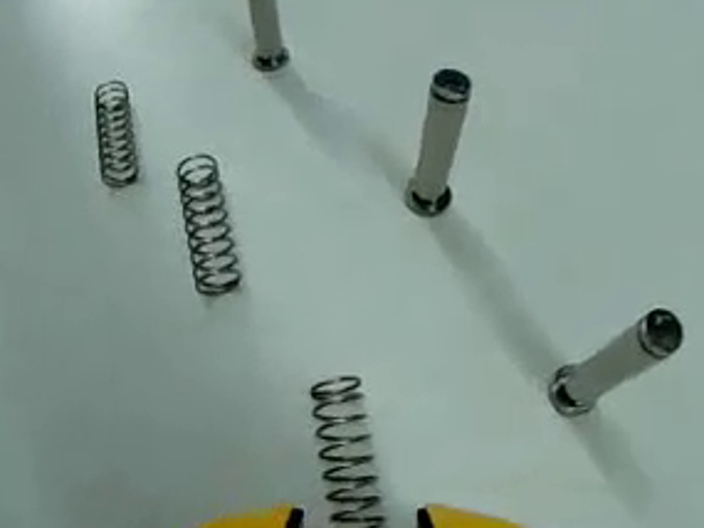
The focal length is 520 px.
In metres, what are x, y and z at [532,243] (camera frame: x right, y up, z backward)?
(0.064, 0.007, -0.177)

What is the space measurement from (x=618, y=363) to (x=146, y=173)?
17.5 cm

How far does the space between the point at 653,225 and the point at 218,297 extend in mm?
165

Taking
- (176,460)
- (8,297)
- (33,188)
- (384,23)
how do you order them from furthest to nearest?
1. (384,23)
2. (33,188)
3. (8,297)
4. (176,460)

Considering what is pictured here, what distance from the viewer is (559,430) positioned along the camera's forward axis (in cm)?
14.7

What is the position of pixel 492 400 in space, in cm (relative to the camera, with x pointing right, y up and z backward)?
(4.3, -4.2, -15.2)

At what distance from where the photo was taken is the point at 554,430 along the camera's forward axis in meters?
0.147

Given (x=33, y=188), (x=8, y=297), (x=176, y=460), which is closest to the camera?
(x=176, y=460)

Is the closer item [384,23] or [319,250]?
[319,250]

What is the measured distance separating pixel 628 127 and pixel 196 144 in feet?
0.611

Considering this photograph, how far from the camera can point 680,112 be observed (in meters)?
0.212

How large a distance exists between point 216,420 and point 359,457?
0.145ft

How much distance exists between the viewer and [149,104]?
0.209 metres

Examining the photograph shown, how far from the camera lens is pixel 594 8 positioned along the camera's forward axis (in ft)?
0.818

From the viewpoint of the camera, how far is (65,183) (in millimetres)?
189

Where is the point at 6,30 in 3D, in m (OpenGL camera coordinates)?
(-0.213, 0.143, -0.247)

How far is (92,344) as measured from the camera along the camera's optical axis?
0.521 feet

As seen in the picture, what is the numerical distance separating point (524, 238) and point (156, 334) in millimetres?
130

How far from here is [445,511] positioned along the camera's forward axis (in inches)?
3.88

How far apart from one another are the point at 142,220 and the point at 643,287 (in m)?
0.185

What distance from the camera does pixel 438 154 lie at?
156 millimetres

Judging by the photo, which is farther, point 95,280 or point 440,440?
point 95,280
